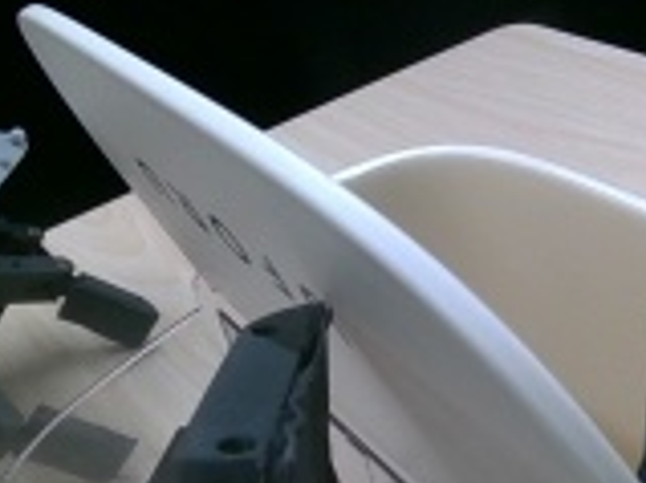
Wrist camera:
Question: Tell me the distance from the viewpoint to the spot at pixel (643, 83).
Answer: 0.563 meters

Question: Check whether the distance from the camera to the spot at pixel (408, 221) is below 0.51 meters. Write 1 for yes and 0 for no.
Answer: 1

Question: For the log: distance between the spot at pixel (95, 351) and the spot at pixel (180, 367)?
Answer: 0.047 meters

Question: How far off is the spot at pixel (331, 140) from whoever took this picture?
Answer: 0.582 meters

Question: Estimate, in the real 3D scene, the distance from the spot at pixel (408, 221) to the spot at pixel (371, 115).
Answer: 0.361 meters

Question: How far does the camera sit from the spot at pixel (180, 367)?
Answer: 0.415 meters

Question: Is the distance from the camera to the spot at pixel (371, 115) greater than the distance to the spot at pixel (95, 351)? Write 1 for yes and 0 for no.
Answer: 1

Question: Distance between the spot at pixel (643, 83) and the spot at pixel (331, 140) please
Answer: 0.205 meters

